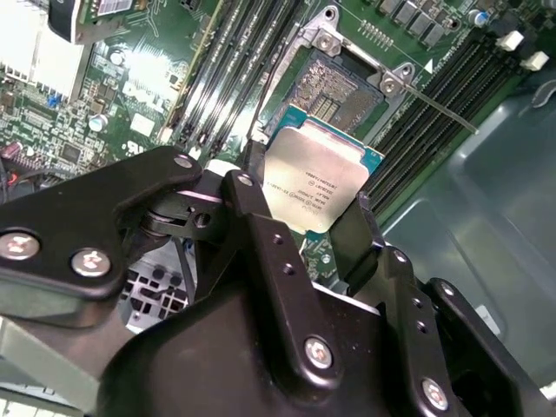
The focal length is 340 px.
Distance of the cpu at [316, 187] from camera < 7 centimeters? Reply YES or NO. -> NO
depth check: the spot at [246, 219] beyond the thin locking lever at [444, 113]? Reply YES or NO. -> NO
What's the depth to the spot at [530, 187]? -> approx. 17.2 centimeters
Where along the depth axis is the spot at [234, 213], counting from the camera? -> approx. 9.7 centimeters
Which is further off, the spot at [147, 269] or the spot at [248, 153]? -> the spot at [147, 269]
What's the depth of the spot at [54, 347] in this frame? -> approx. 5.5 centimeters
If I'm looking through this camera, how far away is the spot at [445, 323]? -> approx. 10.4 centimeters
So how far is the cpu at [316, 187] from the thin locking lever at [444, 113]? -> approx. 12.2 centimeters
